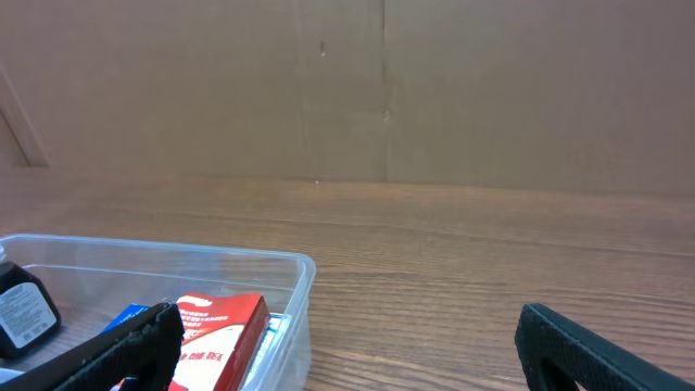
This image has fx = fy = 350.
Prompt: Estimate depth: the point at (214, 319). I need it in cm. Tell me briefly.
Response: Roughly 25.5 cm.

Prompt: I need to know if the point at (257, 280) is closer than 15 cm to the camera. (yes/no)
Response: No.

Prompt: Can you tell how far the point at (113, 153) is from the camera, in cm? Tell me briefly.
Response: Around 78.6 cm.

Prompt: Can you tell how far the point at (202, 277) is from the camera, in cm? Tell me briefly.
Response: Looks like 31.9 cm.

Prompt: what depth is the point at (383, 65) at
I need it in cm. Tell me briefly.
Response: 56.4 cm.

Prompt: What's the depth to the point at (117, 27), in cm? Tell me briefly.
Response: The camera is 64.4 cm from the point at (117, 27).

